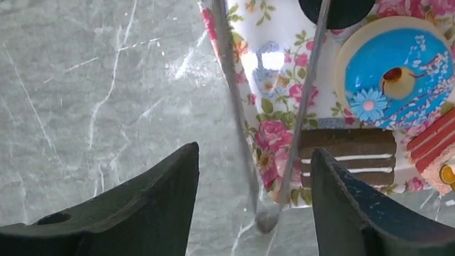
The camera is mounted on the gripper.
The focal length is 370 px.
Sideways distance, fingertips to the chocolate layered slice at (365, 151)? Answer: 6.8cm right
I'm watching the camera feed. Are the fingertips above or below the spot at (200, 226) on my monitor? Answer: above
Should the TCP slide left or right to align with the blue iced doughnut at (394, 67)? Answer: right
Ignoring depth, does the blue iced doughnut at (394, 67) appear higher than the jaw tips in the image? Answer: yes
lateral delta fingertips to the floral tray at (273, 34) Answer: 0.7cm right
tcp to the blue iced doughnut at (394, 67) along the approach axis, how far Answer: about 6.9cm
